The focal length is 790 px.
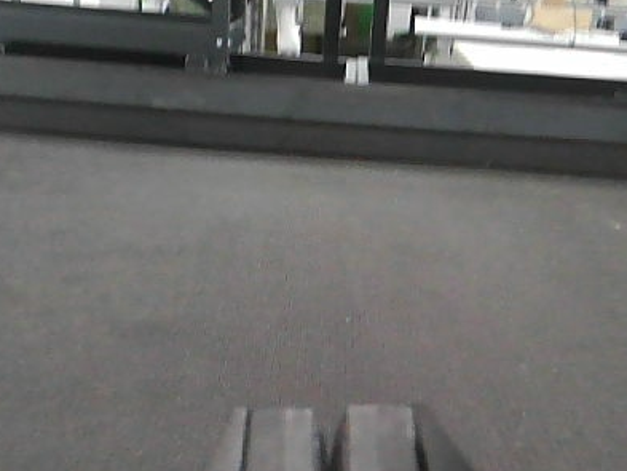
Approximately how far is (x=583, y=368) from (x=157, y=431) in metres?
0.265

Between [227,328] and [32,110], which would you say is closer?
[227,328]

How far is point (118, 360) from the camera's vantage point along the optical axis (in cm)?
46.1

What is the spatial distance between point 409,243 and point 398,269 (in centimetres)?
5.9

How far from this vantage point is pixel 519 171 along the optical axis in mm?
915

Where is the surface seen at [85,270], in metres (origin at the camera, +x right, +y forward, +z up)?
(-0.166, 0.576, -0.026)

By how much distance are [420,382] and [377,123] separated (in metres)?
0.487

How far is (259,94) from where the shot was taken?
0.895m

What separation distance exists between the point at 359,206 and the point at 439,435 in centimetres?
65.0

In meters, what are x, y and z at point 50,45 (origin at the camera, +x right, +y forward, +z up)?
(-0.533, 1.615, 0.385)

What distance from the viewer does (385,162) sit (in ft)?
2.995

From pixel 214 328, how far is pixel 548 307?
0.795ft

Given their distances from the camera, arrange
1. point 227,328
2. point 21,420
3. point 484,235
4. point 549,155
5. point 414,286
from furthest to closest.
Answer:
1. point 549,155
2. point 484,235
3. point 414,286
4. point 227,328
5. point 21,420

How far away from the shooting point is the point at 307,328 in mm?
515

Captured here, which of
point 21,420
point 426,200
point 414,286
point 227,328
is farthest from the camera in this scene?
point 426,200

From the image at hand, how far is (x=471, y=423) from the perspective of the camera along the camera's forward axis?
427 millimetres

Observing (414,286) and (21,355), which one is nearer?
(21,355)

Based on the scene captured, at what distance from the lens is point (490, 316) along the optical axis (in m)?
0.550

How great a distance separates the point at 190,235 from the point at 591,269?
1.086 feet

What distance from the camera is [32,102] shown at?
35.82 inches

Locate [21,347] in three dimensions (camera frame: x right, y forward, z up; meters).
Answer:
(-0.173, 0.469, -0.066)

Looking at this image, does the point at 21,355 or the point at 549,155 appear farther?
the point at 549,155

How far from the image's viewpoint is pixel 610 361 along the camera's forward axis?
19.86 inches
